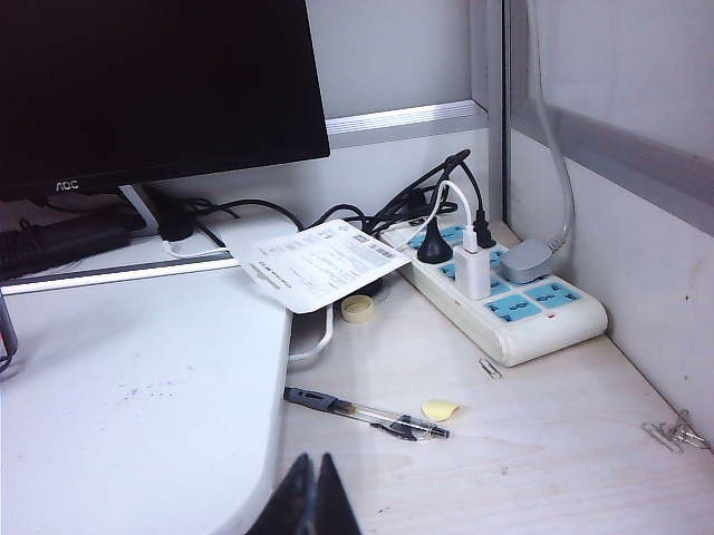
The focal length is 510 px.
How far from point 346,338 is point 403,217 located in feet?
0.698

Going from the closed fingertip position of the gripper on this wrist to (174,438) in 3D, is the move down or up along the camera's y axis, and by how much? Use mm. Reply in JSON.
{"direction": "down", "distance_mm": 64}

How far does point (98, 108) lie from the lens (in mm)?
487

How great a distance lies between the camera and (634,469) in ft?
1.020

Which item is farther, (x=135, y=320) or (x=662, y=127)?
(x=135, y=320)

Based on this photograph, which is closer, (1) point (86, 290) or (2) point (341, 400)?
(2) point (341, 400)

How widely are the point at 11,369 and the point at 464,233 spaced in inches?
14.62

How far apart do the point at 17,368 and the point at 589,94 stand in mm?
499

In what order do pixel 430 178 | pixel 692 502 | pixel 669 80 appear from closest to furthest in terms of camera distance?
pixel 692 502 → pixel 669 80 → pixel 430 178

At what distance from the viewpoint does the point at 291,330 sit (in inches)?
17.82

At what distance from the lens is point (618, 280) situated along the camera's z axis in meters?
0.407

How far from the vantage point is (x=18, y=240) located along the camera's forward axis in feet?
1.853

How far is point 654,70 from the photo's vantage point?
33.2 cm

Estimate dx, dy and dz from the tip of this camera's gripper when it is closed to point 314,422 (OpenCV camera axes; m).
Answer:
(-0.028, 0.080, 0.281)

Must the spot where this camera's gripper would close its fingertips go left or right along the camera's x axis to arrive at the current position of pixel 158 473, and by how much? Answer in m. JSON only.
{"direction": "left", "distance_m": 0.101}

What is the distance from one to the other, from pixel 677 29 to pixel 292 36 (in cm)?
30.7

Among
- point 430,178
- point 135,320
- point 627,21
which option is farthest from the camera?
point 430,178

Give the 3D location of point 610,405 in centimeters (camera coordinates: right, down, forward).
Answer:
(17.5, 9.9, 36.2)

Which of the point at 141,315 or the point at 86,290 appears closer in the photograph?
the point at 141,315

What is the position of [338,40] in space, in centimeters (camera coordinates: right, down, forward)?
(-2.9, -26.7, 60.4)

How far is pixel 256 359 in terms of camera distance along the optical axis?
14.21 inches

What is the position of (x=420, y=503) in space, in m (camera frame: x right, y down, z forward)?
(0.034, 0.143, 0.306)

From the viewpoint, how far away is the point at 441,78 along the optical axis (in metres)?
0.629

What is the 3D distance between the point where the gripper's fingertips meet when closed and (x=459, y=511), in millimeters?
239

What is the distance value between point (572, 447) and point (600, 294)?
6.22 inches

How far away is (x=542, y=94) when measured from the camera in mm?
509

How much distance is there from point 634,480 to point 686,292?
0.122 meters
